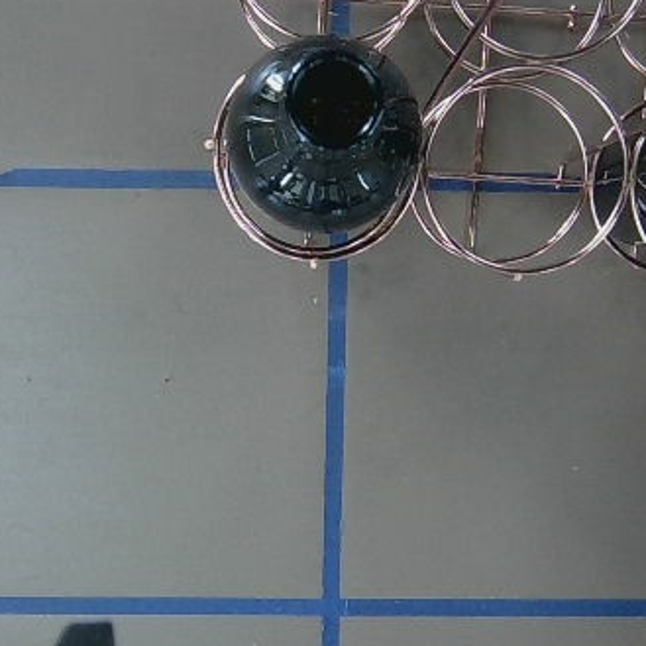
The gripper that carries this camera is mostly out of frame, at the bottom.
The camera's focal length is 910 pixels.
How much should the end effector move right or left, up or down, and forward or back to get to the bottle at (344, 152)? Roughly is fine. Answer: 5 mm to the left / 92 mm up / 112 mm forward
